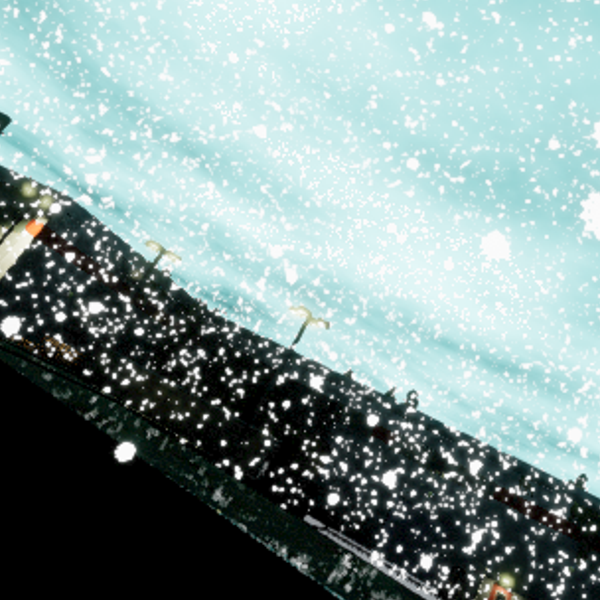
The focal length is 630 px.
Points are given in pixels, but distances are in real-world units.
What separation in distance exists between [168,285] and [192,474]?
183 feet

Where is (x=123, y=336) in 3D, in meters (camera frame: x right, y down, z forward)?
(-14.27, 2.49, 57.78)

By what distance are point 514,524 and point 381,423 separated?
1295cm

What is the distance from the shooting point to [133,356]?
5991cm

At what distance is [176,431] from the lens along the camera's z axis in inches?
1760

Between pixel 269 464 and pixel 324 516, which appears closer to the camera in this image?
pixel 269 464

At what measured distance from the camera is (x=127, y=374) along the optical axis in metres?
47.6

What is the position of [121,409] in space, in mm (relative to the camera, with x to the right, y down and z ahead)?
(-1651, 983, 6780)

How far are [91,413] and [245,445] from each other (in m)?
38.5

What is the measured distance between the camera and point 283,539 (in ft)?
12.9

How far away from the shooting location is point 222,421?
43873mm

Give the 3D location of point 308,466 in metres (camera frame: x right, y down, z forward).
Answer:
(1.06, 10.84, 45.83)

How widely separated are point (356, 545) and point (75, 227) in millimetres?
31168

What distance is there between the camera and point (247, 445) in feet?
140

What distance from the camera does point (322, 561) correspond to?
12.8 feet

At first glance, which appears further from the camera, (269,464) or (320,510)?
(320,510)

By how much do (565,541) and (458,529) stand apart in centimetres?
793

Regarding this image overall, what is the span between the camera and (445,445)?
53529 millimetres

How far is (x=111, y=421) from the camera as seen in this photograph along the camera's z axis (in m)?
5.23

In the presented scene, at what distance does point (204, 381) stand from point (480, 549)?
24.2 metres
